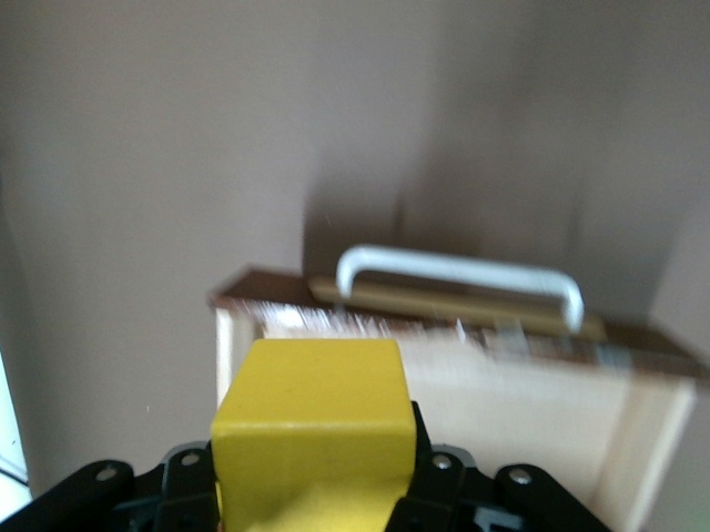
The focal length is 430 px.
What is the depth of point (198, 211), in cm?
45.6
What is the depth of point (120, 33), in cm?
40.5
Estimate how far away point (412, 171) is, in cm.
41.3
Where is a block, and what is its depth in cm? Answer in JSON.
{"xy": [311, 415], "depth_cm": 10.9}
